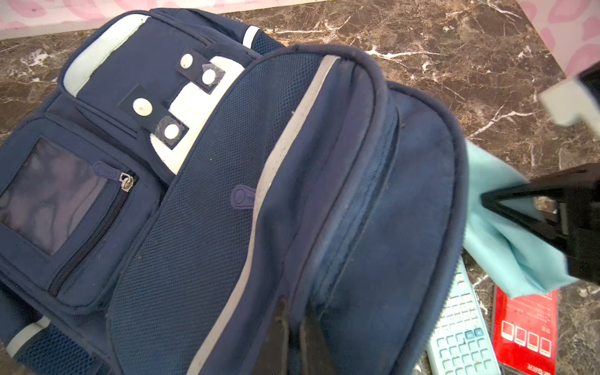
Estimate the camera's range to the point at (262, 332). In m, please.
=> That's 0.105 meters.
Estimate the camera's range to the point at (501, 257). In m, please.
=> That's 0.200 meters.
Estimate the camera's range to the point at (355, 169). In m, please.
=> That's 0.082 meters.
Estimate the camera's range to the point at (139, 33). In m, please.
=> That's 0.248 meters.
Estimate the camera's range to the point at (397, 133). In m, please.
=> That's 0.086 meters.
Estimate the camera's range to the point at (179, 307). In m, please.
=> That's 0.145 meters.
